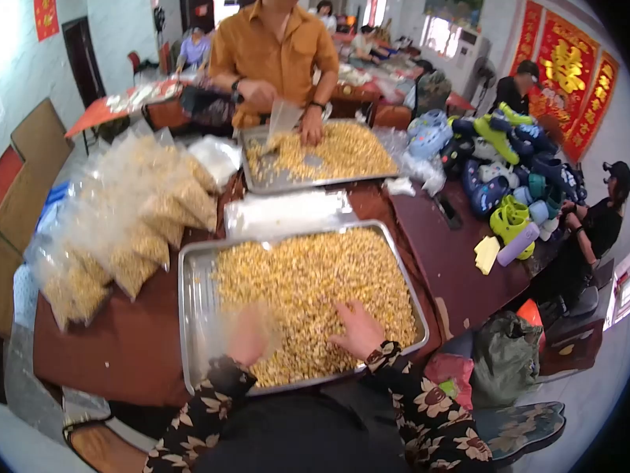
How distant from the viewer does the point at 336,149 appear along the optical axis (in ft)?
3.007

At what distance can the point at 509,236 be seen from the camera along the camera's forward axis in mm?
785

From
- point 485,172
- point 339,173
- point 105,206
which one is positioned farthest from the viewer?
point 485,172

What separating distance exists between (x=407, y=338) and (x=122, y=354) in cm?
75.4

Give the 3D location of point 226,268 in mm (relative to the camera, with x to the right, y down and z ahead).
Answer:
(-227, 85, 592)

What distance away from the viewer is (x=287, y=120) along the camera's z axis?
33.63 inches

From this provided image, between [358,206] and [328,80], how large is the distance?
574 mm

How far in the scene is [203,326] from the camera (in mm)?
512

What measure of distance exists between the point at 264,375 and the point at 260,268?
251 mm

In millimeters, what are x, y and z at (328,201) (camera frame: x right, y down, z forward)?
(44, -111, 774)

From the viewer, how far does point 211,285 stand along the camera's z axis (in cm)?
58.3

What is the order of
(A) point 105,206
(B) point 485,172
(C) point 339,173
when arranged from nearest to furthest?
(A) point 105,206, (C) point 339,173, (B) point 485,172

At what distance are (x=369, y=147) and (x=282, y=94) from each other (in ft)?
1.275

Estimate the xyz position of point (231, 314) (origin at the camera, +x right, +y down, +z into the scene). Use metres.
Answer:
(-0.197, 0.192, 0.543)

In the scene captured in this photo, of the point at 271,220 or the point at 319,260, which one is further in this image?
the point at 271,220

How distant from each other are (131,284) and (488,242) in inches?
48.72

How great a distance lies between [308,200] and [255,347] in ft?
1.625

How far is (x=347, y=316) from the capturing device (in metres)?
0.442

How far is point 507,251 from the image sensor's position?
771 millimetres

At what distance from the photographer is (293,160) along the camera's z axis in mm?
875

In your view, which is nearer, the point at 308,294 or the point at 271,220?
the point at 308,294

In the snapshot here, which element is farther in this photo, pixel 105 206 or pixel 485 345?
pixel 485 345

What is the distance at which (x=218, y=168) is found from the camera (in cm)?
82.6
